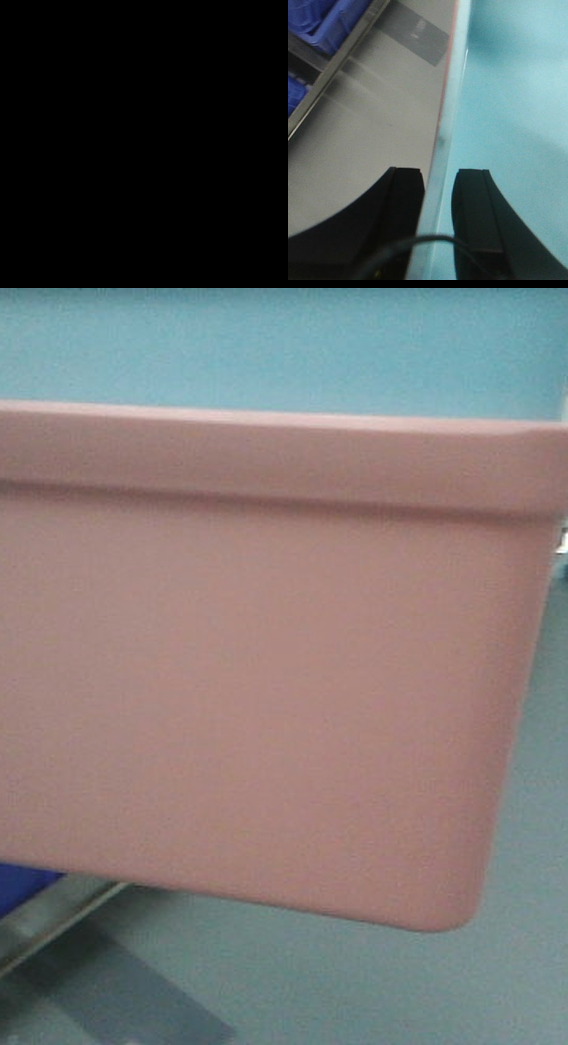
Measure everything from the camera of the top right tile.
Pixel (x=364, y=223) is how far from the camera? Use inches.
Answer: 3.0 inches
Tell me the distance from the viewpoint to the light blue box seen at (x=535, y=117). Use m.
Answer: 0.191 meters
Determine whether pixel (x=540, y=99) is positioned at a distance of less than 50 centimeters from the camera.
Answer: Yep
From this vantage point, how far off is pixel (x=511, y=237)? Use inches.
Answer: 3.0 inches
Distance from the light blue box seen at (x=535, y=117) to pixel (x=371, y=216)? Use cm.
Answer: 14.7 centimeters
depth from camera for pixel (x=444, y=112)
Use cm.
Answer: 11.7 centimeters
